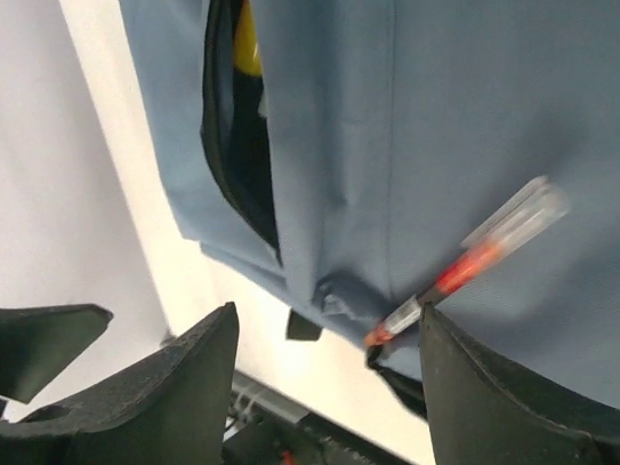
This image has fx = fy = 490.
1. Approach-axis distance from fingertips to the bag @ 468,88, please. Round it.
Approximately 7 cm
2. Is the bag @ 468,88 sitting left or right of the fingertips?
Right
